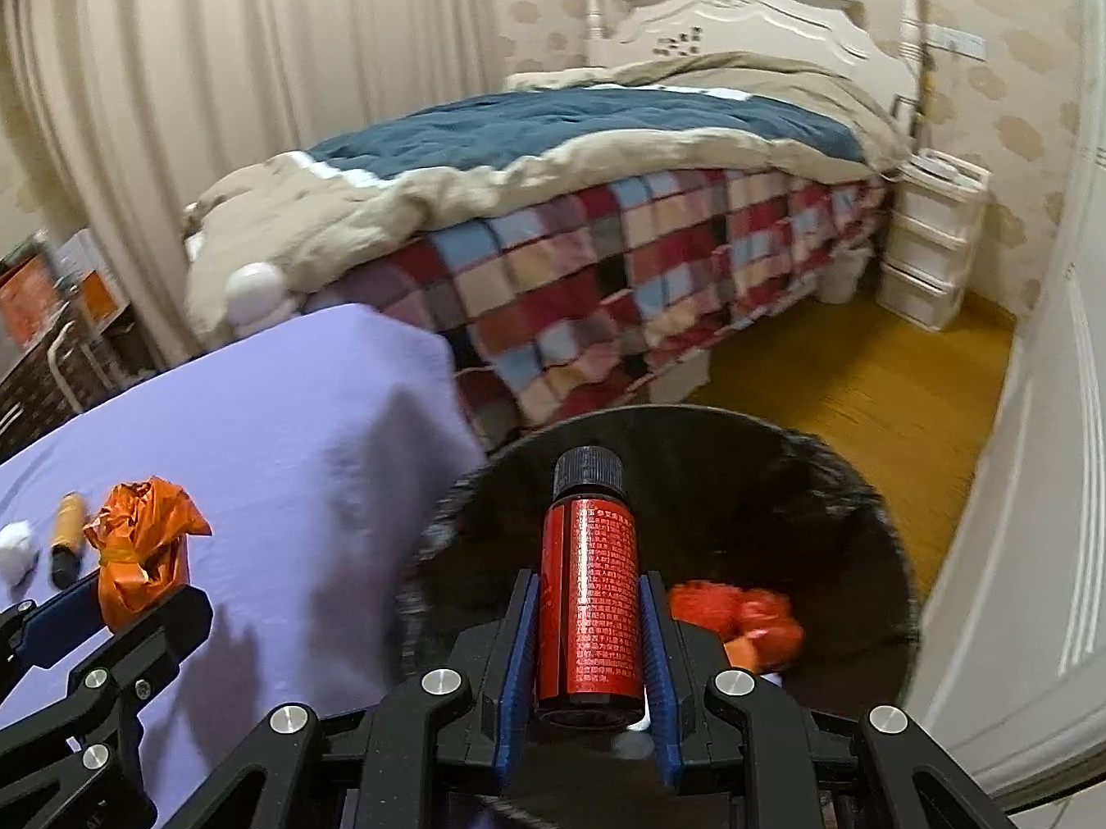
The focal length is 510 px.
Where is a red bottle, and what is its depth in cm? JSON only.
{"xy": [587, 671], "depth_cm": 9.4}
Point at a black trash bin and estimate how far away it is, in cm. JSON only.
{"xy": [733, 498], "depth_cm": 34.2}
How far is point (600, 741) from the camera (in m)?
0.251
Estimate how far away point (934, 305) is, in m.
1.314
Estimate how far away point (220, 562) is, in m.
0.176
